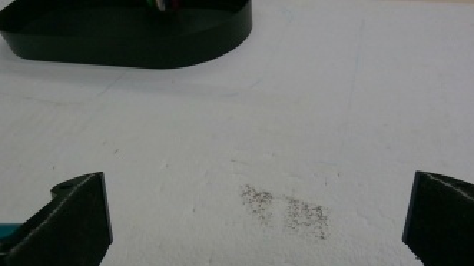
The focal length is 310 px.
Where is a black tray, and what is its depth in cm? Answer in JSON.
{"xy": [39, 19], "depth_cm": 40.4}
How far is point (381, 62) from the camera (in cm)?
25.6
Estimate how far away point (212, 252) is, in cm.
16.2
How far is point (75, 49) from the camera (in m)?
0.303
